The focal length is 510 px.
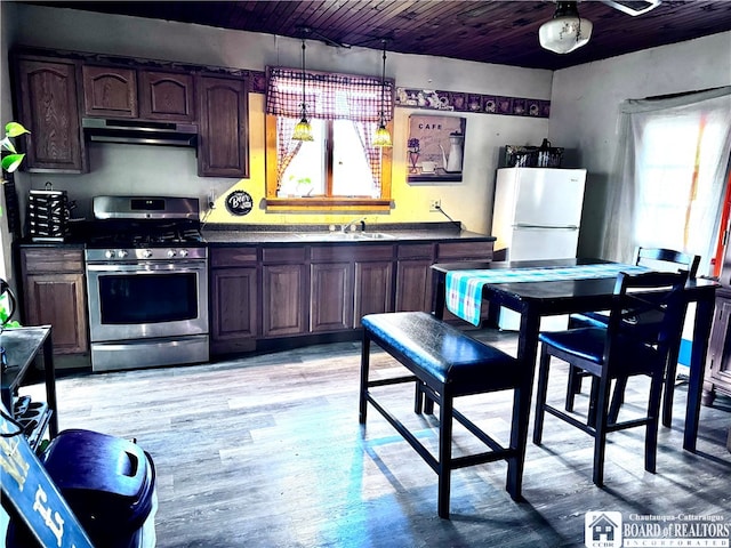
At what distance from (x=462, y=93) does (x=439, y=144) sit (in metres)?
0.53

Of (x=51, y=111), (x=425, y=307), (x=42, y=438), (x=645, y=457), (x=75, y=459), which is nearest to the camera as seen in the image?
(x=75, y=459)

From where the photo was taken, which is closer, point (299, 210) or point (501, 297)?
point (501, 297)

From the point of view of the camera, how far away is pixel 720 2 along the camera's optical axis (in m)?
3.09

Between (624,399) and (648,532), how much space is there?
137 cm

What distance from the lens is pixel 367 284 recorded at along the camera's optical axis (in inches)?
163

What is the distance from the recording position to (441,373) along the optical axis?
203 centimetres

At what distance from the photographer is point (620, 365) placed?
2277 mm

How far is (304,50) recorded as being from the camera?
4.20 m

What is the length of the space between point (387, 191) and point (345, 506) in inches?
123

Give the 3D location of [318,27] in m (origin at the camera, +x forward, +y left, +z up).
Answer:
(3.87, 0.36, 1.85)

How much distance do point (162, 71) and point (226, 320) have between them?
1.79 m

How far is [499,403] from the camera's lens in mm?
3123

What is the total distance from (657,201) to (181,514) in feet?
13.2

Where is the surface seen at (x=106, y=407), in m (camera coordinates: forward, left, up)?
(2.96, 1.49, -0.76)

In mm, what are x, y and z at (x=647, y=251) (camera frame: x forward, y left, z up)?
(3029, -1657, 131)

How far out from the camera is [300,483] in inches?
88.9

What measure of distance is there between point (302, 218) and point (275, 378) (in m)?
1.55

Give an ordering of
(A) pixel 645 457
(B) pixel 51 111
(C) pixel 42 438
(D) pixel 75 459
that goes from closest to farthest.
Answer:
1. (D) pixel 75 459
2. (C) pixel 42 438
3. (A) pixel 645 457
4. (B) pixel 51 111

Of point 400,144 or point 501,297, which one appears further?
point 400,144

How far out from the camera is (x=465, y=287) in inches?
97.3

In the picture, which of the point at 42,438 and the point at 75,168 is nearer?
the point at 42,438

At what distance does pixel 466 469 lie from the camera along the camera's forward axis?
2422mm
